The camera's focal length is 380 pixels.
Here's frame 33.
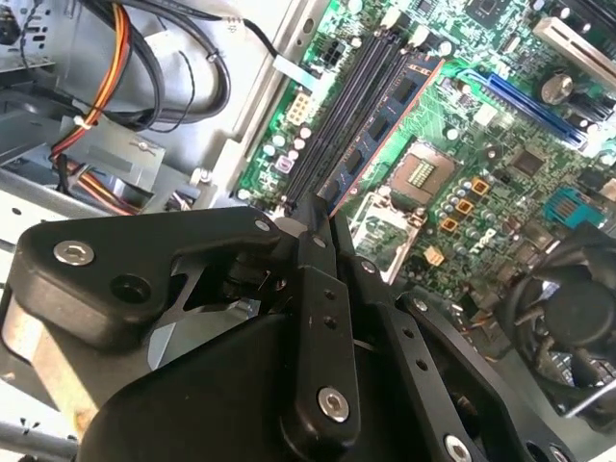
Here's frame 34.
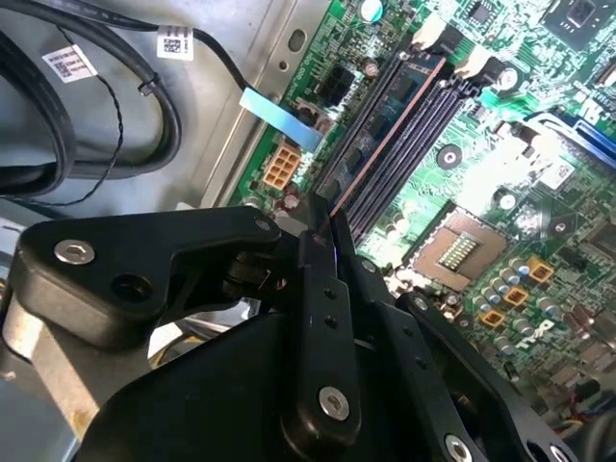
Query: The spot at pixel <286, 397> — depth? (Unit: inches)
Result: around 2.5 inches
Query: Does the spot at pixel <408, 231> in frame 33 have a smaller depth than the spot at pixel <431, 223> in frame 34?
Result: no
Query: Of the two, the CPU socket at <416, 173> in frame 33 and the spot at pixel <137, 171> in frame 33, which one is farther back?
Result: the CPU socket at <416, 173> in frame 33
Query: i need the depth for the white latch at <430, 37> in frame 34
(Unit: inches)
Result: around 5.4 inches
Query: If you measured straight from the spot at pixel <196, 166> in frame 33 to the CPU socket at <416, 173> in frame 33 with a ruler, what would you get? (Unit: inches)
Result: around 6.7 inches
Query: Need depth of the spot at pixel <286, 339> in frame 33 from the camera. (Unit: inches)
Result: around 3.2 inches
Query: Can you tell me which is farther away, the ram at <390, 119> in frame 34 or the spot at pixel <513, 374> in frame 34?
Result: the spot at pixel <513, 374> in frame 34
